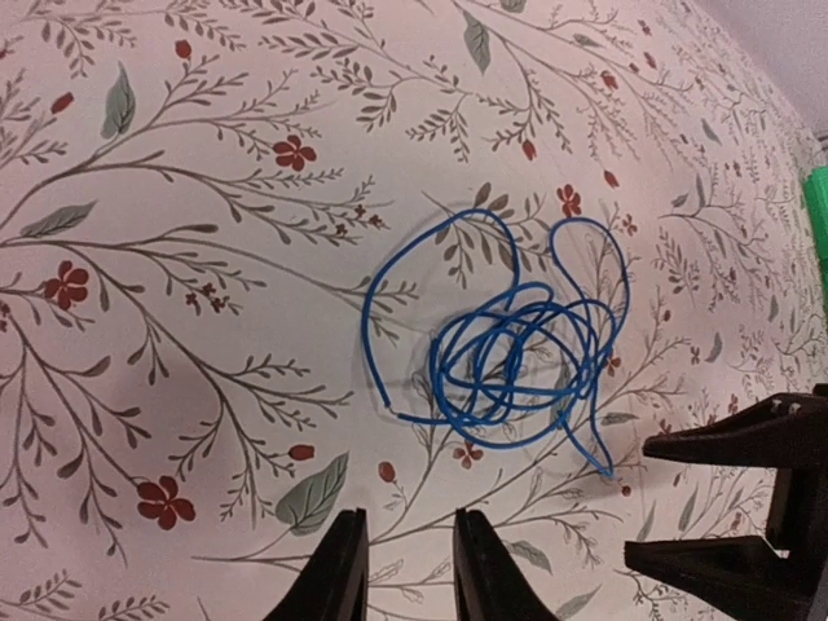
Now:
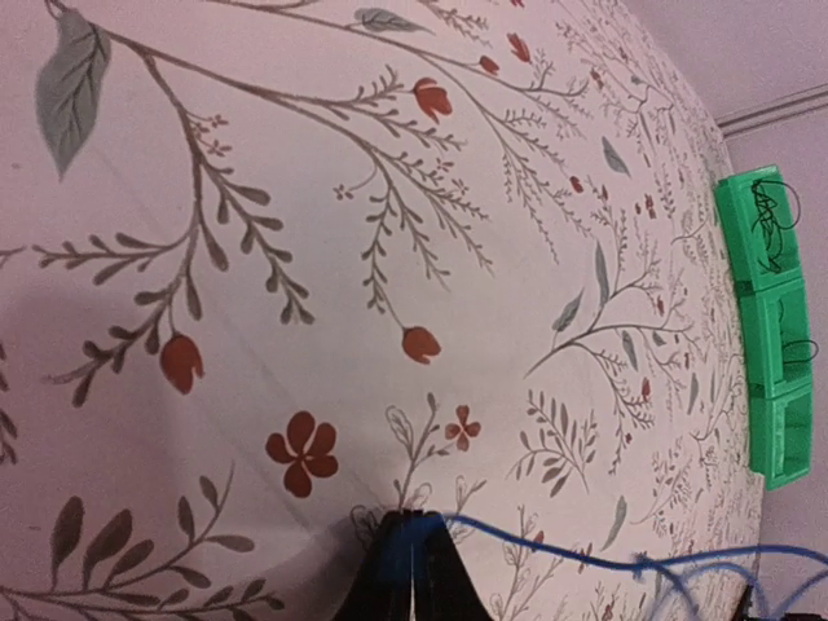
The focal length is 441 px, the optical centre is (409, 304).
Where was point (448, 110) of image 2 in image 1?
[616, 87]
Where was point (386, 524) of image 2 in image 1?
on the gripper
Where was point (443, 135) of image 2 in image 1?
[615, 98]
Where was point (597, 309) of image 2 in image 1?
[697, 207]
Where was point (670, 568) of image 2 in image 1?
hidden
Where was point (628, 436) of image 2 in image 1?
[720, 295]
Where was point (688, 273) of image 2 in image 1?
[770, 226]
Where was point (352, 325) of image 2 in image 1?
[585, 160]
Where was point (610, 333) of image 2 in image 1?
[705, 224]
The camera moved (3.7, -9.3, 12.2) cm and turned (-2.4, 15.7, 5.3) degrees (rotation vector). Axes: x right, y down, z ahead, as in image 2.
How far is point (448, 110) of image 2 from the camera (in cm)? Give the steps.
In image 1: (616, 87)
Lens distortion: too large to triangulate
Depth by eye ~ 12.8 cm
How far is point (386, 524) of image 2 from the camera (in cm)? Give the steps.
In image 1: it moves with the camera, so can't triangulate
Depth by eye ~ 8.4 cm
